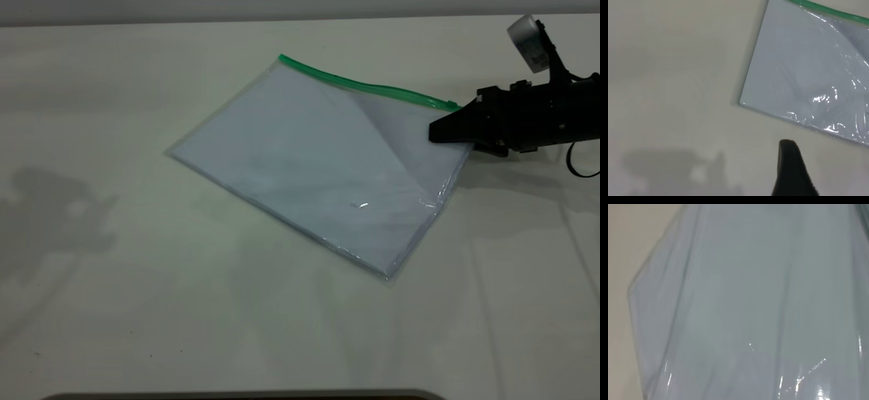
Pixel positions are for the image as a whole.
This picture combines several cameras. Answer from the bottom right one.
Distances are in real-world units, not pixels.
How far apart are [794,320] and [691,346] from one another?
92 millimetres

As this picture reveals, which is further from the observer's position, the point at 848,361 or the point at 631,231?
the point at 631,231

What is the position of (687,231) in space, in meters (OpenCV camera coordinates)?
(-0.036, -0.050, 0.331)

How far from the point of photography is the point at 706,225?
0.310 meters

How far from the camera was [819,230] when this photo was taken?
221mm

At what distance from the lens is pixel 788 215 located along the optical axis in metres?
0.242

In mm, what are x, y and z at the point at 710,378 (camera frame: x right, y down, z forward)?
(-17, 44, 266)

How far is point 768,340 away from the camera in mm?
231

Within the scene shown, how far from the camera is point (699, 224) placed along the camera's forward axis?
0.318m

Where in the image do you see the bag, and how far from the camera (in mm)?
[770,324], 232 mm

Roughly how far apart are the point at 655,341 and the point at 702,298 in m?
0.061

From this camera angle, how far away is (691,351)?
0.944 ft

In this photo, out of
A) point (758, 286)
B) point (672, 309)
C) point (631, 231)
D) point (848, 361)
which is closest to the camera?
point (848, 361)

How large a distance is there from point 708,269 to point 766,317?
0.073 m

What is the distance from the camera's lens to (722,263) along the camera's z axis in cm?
28.3

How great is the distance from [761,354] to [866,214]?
0.280 feet

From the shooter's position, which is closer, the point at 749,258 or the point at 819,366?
the point at 819,366

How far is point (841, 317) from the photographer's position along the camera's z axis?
0.202 m
